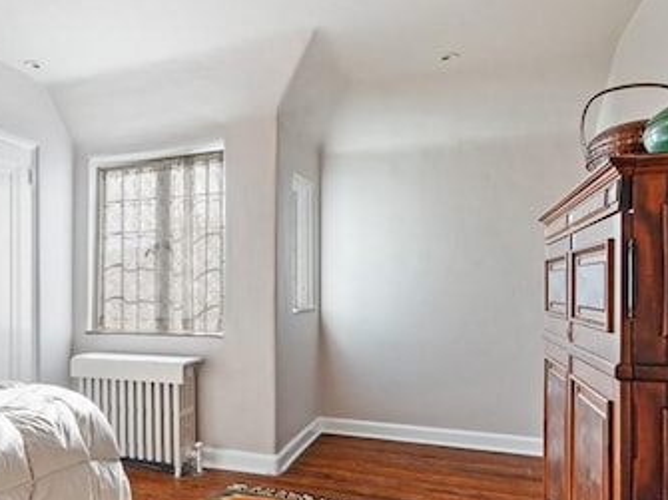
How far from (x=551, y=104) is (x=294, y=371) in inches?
96.3

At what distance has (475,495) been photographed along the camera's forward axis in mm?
3208

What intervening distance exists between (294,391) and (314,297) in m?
0.91

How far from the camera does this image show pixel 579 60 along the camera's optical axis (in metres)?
3.54

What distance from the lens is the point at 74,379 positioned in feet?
11.3

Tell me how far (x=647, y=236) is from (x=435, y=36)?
2.05m

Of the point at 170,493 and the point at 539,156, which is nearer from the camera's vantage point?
the point at 170,493

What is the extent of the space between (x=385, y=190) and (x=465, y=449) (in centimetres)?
205

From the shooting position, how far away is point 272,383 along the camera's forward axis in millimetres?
3347

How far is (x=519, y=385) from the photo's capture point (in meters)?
4.19

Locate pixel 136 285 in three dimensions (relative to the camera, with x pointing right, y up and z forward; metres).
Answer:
(-1.42, -0.26, 3.67)

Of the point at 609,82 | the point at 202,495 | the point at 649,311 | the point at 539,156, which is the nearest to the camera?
the point at 649,311

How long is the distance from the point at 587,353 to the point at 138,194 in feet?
9.88

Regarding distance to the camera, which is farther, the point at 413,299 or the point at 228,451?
the point at 413,299

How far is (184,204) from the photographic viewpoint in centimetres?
365

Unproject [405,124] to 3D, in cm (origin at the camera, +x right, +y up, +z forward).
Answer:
(47, 89, 418)

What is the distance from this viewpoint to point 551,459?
2.29 metres

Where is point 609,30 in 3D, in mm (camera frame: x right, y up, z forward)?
(1363, 1115, 3247)

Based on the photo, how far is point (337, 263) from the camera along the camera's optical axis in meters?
4.54

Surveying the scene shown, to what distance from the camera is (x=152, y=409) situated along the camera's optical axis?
3.25 metres

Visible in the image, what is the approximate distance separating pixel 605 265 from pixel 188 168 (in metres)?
2.78

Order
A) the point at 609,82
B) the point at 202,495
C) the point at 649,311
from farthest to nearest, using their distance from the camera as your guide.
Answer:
the point at 609,82 > the point at 202,495 > the point at 649,311

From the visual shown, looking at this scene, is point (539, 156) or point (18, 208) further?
point (539, 156)
